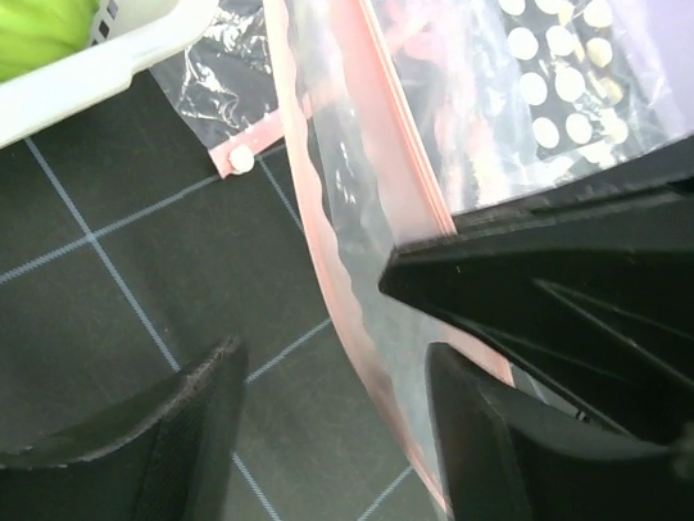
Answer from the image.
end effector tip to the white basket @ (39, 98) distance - 12.5 centimetres
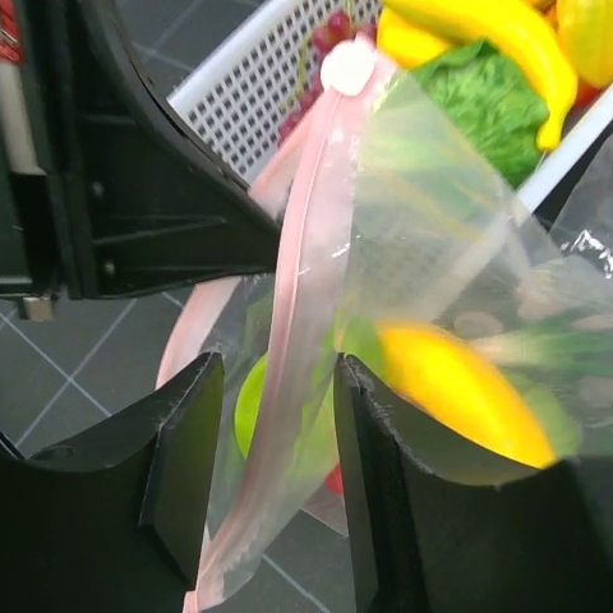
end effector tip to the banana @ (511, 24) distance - 31.0 centimetres
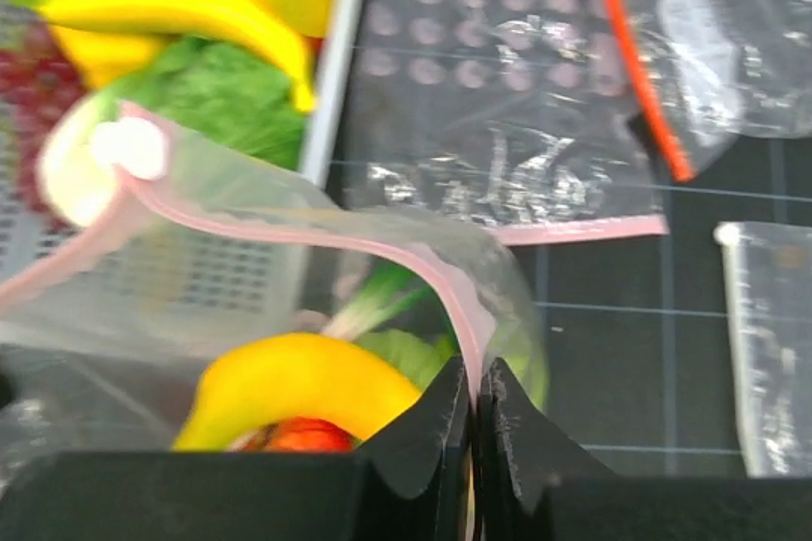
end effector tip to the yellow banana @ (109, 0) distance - 36.6 centimetres
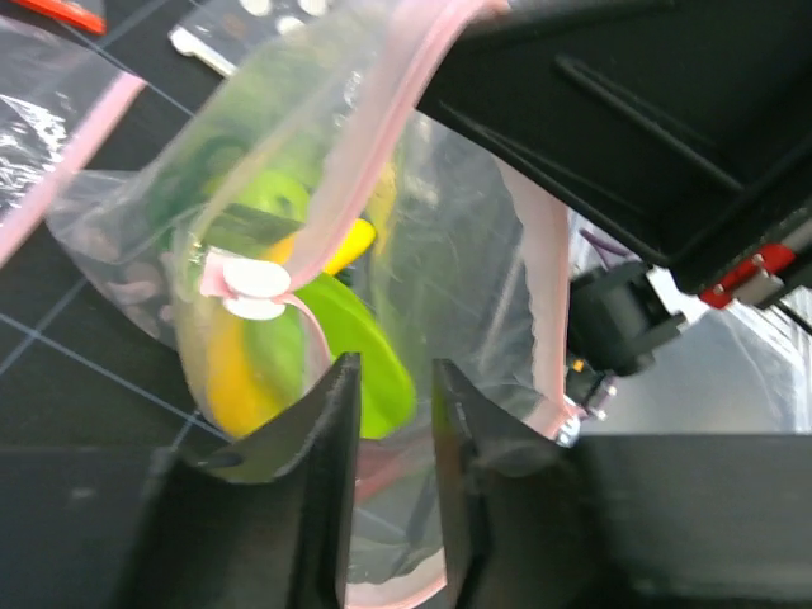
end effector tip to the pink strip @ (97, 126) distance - 34.5 centimetres
